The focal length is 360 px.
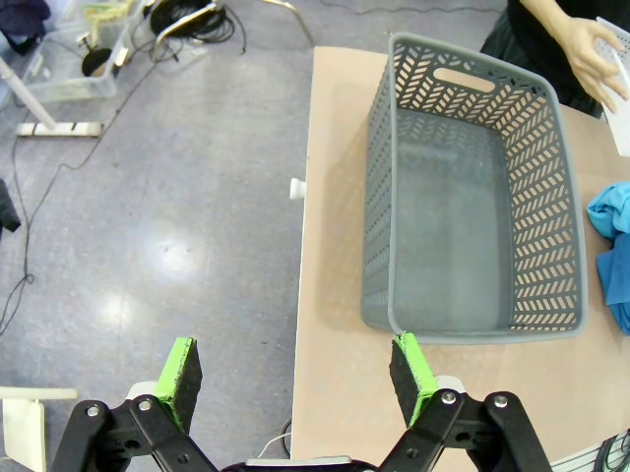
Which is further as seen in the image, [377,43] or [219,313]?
[377,43]

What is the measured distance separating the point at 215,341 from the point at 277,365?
0.228m

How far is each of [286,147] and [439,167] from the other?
1.003 m

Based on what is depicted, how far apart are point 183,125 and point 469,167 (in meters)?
1.219

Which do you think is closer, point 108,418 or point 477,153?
point 108,418

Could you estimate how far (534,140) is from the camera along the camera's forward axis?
1.260ft

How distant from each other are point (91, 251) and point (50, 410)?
26.62 inches

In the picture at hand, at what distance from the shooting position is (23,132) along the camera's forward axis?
1.218 meters

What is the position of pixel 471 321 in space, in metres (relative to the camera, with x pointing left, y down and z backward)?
(-0.185, 0.100, -0.392)

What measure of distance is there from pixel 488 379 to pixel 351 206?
10.83 inches

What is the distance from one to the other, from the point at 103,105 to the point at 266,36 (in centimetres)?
81.2

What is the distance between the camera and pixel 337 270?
1.277 feet

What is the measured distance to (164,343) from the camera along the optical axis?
113.5 cm

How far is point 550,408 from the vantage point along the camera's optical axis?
383 millimetres

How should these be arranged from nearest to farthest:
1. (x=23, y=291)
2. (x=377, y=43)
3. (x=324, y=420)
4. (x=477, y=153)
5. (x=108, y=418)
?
(x=108, y=418)
(x=324, y=420)
(x=477, y=153)
(x=23, y=291)
(x=377, y=43)

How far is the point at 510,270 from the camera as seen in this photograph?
412 mm

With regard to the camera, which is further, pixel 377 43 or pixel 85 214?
pixel 377 43

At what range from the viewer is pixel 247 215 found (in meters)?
1.278

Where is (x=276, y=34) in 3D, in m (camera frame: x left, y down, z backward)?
(0.190, -0.957, -1.496)

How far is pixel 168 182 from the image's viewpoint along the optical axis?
4.174ft

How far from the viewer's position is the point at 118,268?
1.174m

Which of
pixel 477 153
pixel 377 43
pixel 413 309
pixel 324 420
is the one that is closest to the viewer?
pixel 324 420

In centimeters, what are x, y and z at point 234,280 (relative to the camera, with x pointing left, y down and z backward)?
(28.4, 15.1, -121.8)
